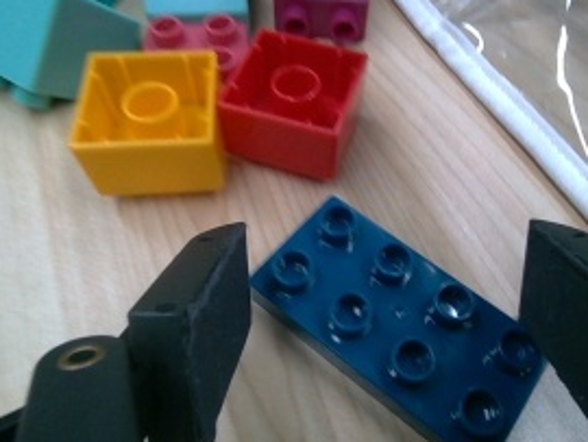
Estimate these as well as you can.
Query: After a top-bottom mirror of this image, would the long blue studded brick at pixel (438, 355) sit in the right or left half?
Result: Right
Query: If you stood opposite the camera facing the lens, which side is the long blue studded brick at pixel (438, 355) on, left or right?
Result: Left
